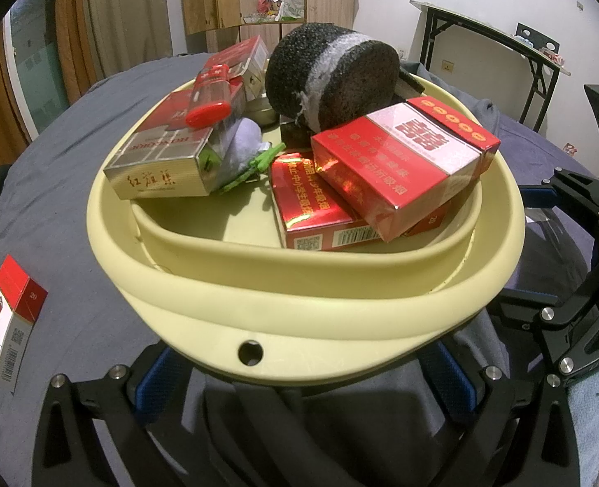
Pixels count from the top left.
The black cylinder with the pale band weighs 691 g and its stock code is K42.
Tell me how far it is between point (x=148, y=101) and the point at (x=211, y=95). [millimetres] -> 220 mm
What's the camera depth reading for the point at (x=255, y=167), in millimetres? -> 138 mm
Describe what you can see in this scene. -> A pale yellow basin holds red boxes, a black cylinder with a pale band around it and a few small items. It is above dark grey fabric, with black gripper parts around the edges of the view. A black-legged table stands by a white wall in the background.
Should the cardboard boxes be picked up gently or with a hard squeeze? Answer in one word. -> Gently
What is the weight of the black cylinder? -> 691 g
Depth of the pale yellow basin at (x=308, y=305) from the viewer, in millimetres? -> 64 mm
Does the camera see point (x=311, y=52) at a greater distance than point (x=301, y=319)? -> yes
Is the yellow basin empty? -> No, it has several things in it.
